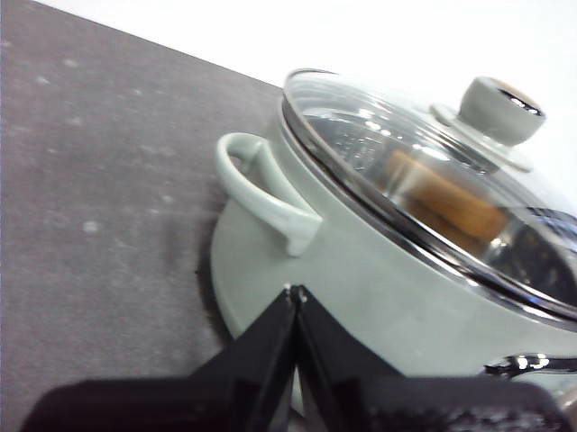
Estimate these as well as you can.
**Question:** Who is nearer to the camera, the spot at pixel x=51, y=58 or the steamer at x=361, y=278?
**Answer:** steamer at x=361, y=278

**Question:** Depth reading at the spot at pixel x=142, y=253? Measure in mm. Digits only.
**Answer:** 289

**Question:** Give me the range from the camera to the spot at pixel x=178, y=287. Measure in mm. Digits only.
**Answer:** 278

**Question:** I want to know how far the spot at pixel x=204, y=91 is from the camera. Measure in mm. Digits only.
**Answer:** 586

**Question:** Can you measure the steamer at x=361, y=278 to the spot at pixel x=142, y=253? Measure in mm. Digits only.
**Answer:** 175

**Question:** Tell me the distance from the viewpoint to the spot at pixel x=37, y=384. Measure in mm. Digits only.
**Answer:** 194

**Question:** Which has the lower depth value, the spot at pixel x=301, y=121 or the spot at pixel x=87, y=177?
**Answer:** spot at pixel x=301, y=121

